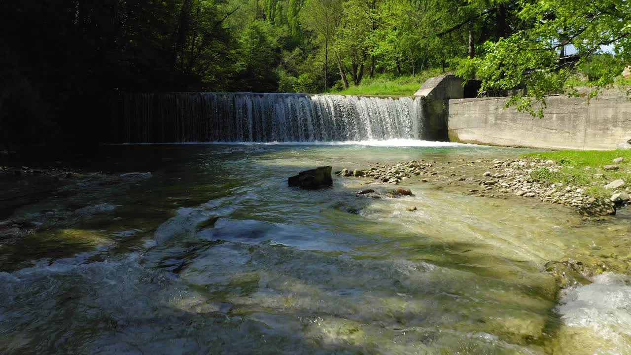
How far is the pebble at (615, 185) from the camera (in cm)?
666.0
